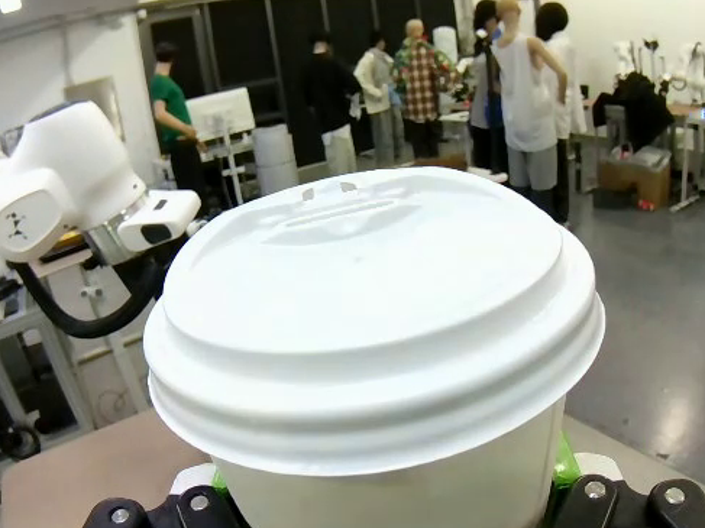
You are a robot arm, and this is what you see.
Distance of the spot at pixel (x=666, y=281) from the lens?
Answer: 9.2 feet
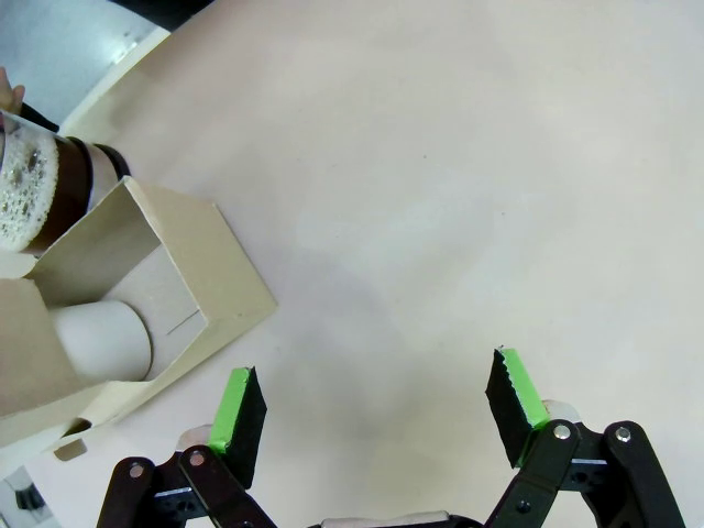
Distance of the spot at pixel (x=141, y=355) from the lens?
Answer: 0.8 feet
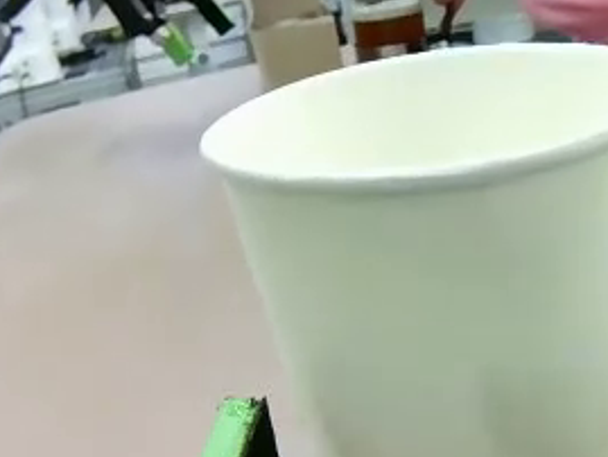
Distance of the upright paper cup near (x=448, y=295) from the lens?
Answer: 0.4 feet
